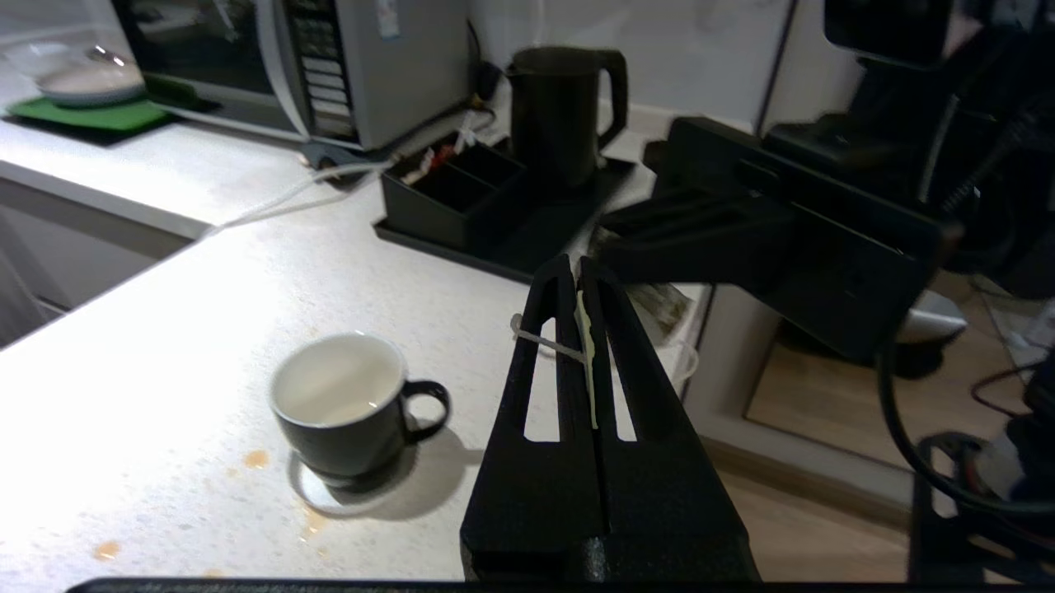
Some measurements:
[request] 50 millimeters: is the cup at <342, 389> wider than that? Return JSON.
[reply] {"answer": true}
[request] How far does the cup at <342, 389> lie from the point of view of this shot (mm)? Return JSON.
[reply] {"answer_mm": 374}
